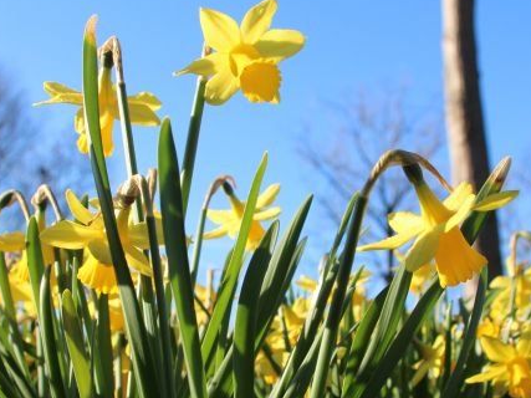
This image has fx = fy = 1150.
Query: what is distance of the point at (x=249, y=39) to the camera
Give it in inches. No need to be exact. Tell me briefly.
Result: 18 inches.
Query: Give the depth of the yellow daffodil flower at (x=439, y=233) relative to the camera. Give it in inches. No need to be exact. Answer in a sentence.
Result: It's 17 inches away.
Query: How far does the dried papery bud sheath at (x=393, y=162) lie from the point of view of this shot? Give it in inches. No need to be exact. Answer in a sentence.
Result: That's 16 inches.
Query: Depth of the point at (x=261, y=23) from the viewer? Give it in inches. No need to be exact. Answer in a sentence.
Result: It's roughly 18 inches from the lens.
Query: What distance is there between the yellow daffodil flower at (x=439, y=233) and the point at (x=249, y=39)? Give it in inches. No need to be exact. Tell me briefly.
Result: Straight line: 4 inches.
